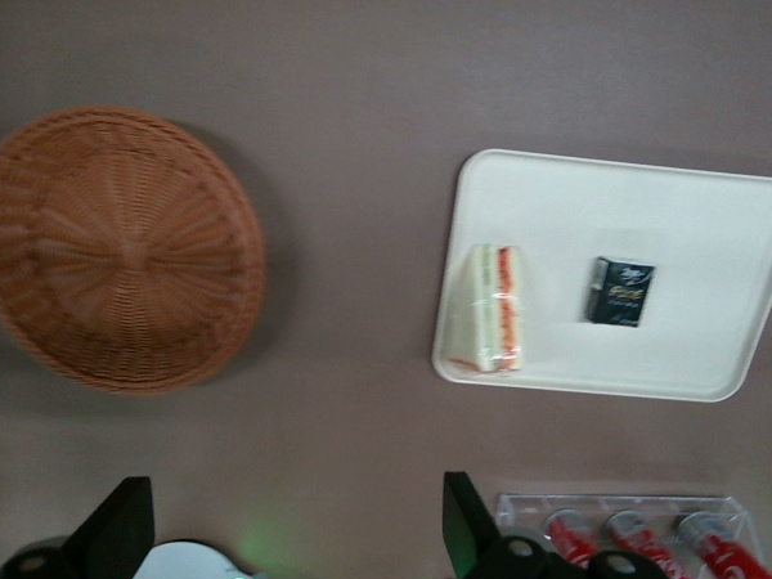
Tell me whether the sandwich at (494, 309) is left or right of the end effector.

right

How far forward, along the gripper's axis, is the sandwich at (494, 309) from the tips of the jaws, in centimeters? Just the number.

37.2

